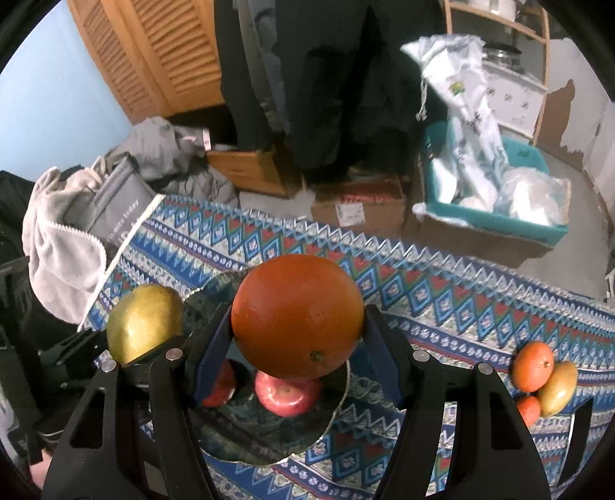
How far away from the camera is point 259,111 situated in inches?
18.96

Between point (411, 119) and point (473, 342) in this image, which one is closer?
point (473, 342)

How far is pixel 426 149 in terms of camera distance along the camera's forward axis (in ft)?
1.33

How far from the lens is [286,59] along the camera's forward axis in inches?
12.56

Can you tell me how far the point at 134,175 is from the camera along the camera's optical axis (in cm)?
47.4

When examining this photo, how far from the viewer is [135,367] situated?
6.6cm

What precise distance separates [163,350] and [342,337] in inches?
4.74

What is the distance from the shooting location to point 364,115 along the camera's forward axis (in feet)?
1.49

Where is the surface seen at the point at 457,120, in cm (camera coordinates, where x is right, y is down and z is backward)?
(28.2, -22.6, -29.9)

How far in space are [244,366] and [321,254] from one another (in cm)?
18.3

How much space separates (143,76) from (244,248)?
80.5cm

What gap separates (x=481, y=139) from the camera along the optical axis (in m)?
0.29

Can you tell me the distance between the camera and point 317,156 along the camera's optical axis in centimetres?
48.2

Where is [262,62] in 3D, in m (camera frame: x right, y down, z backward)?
(-0.069, -0.368, -0.359)

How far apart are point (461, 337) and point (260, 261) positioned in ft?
0.97

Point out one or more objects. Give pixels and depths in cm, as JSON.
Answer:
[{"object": "grey bag", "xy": [115, 208], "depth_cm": 45.1}, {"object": "plate", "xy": [269, 435], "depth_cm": 21.9}, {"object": "teal bin", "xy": [492, 215], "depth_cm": 30.6}]

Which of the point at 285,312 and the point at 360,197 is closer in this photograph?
the point at 285,312

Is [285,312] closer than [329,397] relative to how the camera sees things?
Yes
